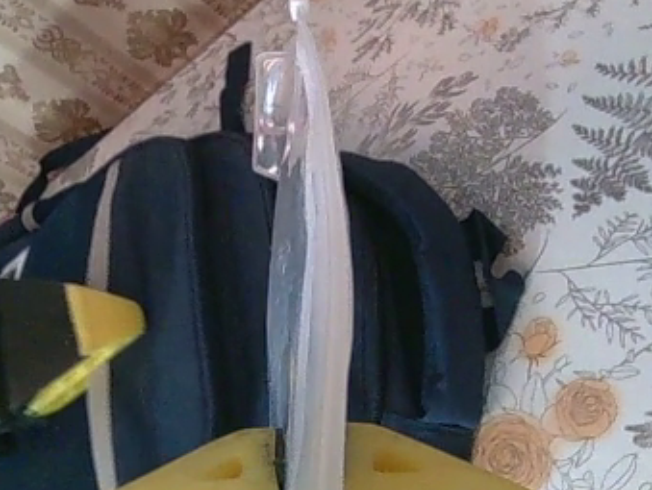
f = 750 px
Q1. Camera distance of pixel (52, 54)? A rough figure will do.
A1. The camera is 27 inches from pixel (52, 54).

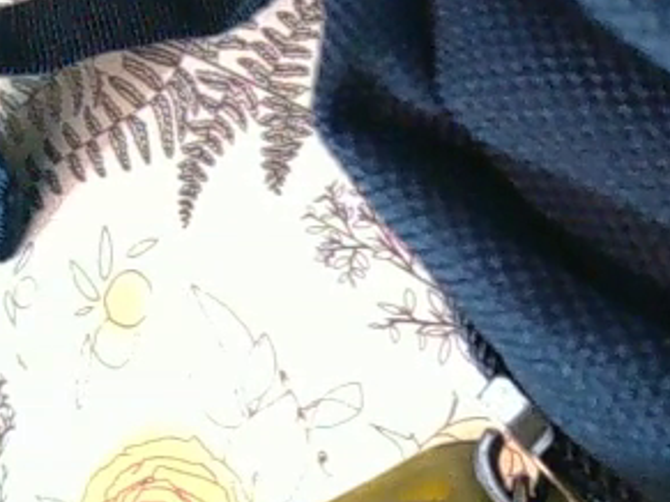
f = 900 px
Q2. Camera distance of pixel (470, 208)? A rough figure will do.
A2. The camera is 3 inches from pixel (470, 208).

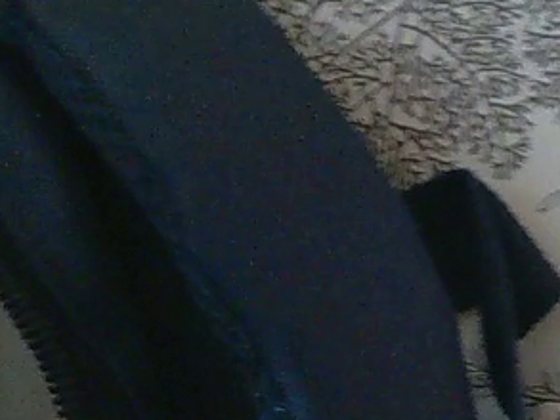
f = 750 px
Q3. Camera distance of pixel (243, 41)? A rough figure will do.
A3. The camera is 4 inches from pixel (243, 41).

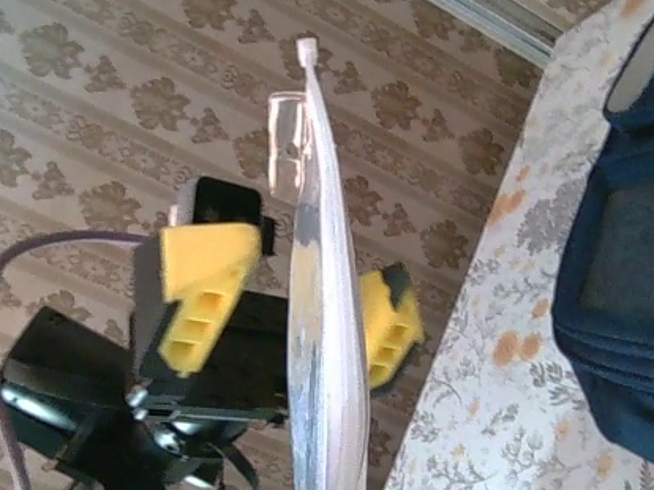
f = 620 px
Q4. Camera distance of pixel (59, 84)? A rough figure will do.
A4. The camera is 29 inches from pixel (59, 84).

